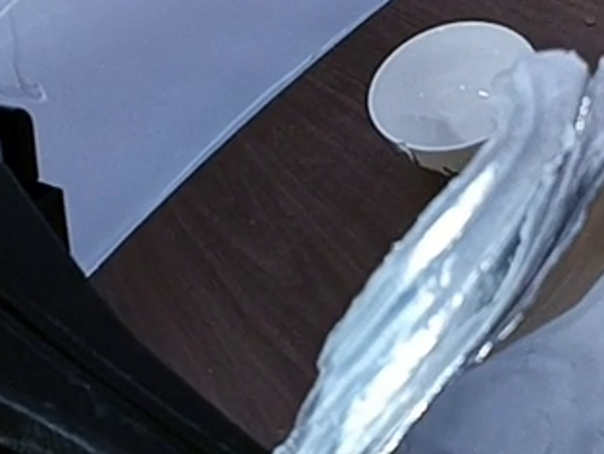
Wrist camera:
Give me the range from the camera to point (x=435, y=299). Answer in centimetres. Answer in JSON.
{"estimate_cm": 7}

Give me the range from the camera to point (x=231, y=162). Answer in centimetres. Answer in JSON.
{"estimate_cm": 57}

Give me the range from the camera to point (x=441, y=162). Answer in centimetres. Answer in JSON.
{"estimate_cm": 41}

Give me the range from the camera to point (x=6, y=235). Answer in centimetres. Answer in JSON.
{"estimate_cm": 10}

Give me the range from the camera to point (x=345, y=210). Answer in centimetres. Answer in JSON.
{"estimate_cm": 48}

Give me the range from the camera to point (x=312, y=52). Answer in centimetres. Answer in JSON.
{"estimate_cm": 64}

